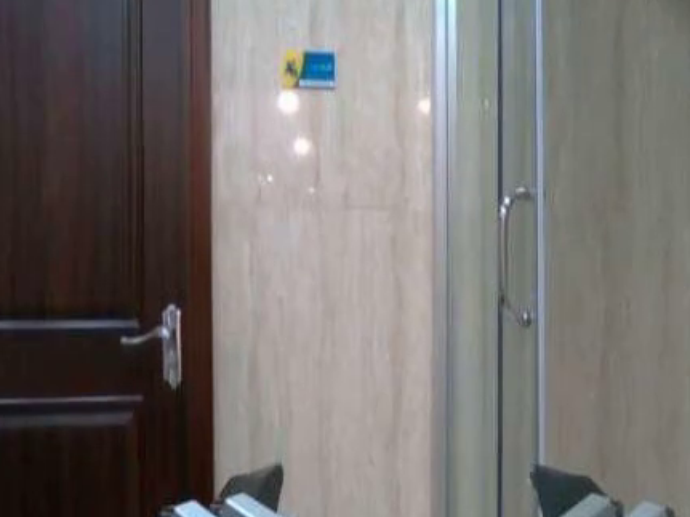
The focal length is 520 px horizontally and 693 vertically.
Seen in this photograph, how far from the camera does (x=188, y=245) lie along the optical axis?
45.49 inches

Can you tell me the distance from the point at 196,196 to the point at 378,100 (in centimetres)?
43.8

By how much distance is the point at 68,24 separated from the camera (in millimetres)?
1261

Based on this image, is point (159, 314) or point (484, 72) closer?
point (484, 72)

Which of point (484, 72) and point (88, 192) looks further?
point (88, 192)

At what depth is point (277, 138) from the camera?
118.8 cm

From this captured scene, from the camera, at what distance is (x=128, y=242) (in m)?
1.25

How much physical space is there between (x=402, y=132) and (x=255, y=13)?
38.3cm

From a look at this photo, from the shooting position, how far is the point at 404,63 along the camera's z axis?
47.64 inches

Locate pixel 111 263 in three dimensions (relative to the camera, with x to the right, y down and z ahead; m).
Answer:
(-0.545, 0.010, 1.248)

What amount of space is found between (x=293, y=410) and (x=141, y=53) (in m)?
0.72

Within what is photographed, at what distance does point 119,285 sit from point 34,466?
372mm

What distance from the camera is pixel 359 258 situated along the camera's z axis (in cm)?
118.4

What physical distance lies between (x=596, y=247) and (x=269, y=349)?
0.78 meters

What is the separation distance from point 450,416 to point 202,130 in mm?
735

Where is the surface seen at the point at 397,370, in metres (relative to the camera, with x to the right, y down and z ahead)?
(0.122, 0.194, 1.176)

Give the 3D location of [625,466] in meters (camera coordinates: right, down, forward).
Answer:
(0.675, 0.375, 1.174)

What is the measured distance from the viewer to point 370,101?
47.36 inches

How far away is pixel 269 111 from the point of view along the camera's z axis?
1190mm

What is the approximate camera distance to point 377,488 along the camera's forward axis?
116.1 cm
